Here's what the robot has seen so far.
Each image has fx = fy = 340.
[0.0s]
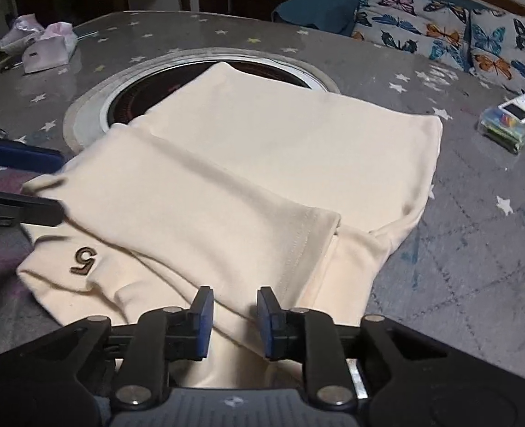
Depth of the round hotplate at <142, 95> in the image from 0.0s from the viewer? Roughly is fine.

Roughly 15 inches.

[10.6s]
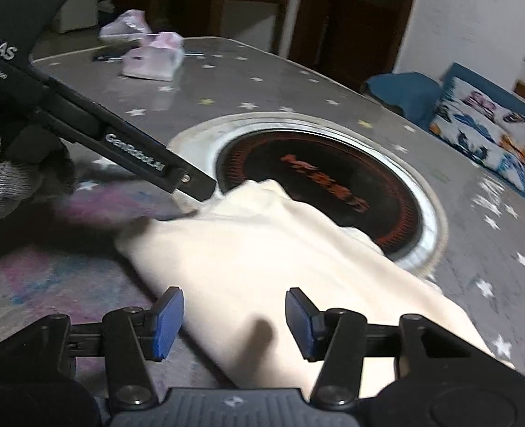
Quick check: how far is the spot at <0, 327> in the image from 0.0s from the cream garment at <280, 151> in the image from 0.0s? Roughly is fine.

Just about 10 inches.

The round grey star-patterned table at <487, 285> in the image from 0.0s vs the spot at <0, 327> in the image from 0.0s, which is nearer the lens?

The closer one is the spot at <0, 327> in the image from 0.0s.

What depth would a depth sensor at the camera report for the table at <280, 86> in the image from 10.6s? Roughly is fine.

Looks like 23 inches.

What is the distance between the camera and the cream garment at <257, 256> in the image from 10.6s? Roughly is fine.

9 inches or so.

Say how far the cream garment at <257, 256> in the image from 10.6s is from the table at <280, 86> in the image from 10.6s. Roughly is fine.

Around 17 inches.

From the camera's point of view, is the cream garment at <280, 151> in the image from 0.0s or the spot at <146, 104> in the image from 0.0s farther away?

I think the spot at <146, 104> in the image from 0.0s.

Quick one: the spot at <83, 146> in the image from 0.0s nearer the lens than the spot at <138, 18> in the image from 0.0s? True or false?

True

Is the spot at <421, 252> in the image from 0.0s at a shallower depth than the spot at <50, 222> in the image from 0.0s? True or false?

False

